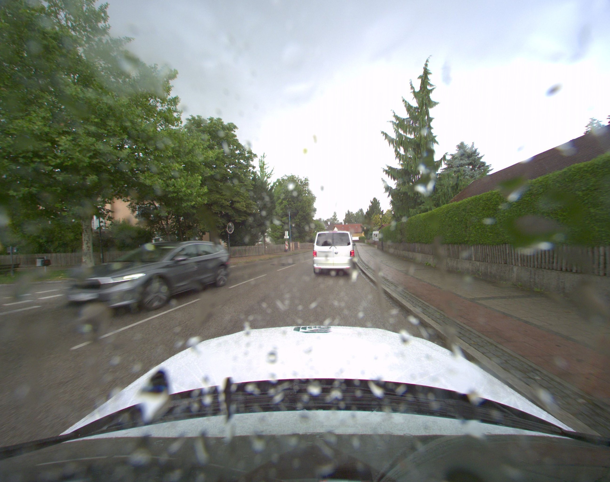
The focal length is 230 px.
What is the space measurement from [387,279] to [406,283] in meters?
0.84

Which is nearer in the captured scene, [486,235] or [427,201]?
[486,235]

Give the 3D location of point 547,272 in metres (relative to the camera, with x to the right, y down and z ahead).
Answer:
(5.35, 0.72, 5.12)

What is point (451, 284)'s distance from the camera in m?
6.57

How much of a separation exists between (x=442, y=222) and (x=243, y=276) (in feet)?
28.9

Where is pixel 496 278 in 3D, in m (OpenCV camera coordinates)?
(5.43, 1.12, 6.62)

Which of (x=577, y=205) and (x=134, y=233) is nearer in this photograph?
(x=577, y=205)

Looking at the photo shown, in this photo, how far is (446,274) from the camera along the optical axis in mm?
7990

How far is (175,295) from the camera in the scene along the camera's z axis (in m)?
5.95

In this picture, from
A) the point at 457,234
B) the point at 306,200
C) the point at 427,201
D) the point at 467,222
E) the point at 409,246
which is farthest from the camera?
the point at 306,200

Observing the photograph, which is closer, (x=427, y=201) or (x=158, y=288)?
(x=158, y=288)

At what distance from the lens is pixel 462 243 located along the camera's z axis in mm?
8242

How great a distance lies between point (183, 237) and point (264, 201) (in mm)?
7690

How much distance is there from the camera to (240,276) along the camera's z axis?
10019mm

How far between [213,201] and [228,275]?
1030cm

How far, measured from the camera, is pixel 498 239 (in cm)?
648

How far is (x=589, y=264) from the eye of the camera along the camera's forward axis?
437cm

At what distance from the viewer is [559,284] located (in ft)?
15.9

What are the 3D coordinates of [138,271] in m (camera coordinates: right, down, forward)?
(-4.08, 0.76, 5.46)

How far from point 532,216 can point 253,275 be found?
9584mm

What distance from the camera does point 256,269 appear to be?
41.7 ft

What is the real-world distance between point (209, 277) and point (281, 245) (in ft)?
76.5

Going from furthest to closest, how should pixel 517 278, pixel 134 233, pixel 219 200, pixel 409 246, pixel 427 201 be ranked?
pixel 134 233, pixel 219 200, pixel 427 201, pixel 409 246, pixel 517 278
